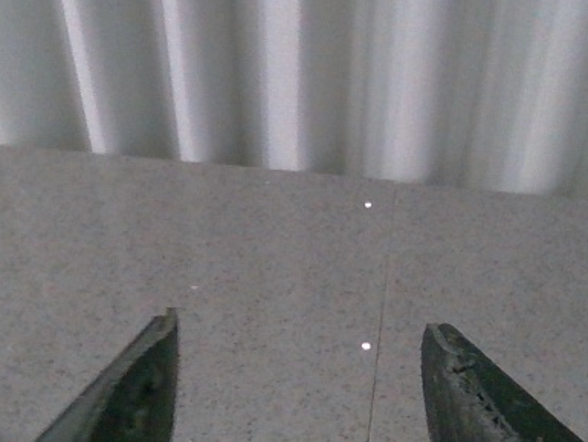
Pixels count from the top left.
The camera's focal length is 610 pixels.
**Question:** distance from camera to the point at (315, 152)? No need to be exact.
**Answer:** About 668 mm

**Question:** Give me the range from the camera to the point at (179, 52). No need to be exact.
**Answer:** About 620 mm

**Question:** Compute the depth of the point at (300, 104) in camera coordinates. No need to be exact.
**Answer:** About 629 mm

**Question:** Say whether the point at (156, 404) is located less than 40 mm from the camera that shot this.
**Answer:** No

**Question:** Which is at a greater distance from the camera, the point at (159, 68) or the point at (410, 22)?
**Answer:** The point at (159, 68)

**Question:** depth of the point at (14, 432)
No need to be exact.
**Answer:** About 387 mm

